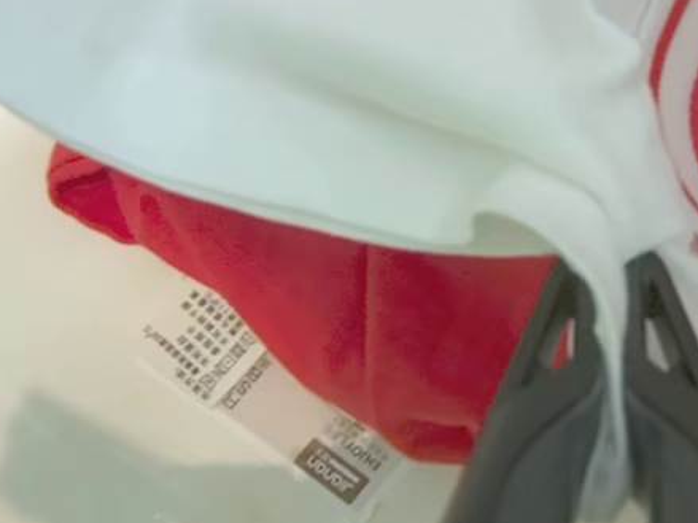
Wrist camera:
1. Checking: how far is the paper label at pixel x=269, y=406 from my camera right now? Round it. Use a full sentence. (Use "skip" if it's out of view.)
The paper label at pixel x=269, y=406 appears at a camera distance of 19 cm.
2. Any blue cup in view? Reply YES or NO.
NO.
3. Work out how far point x=285, y=498 is from the camera's viewpoint. Round it. Use a full sentence.
The camera is separated from point x=285, y=498 by 19 cm.
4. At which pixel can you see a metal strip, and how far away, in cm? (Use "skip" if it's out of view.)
skip
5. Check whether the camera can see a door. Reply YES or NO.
NO.
